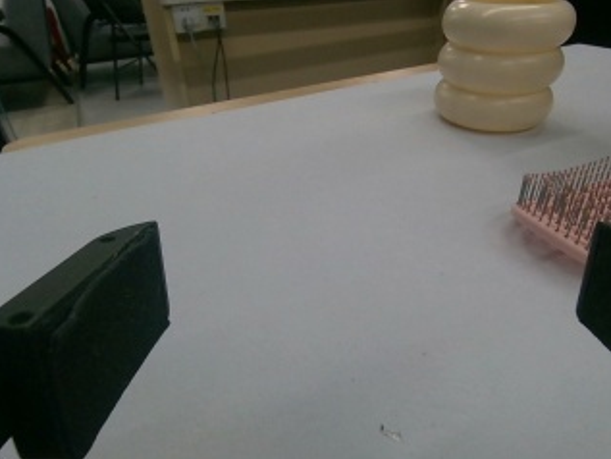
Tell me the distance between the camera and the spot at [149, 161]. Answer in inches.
About 13.4 in.
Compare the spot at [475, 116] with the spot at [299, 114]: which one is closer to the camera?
The spot at [475, 116].
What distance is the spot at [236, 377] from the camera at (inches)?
About 6.4 in.
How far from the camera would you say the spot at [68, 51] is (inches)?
About 124.6 in.
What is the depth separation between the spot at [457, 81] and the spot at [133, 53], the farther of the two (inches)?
About 108.6 in.
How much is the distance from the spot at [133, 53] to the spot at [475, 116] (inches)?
About 130.5 in.
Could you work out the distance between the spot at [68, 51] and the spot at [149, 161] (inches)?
About 137.8 in.
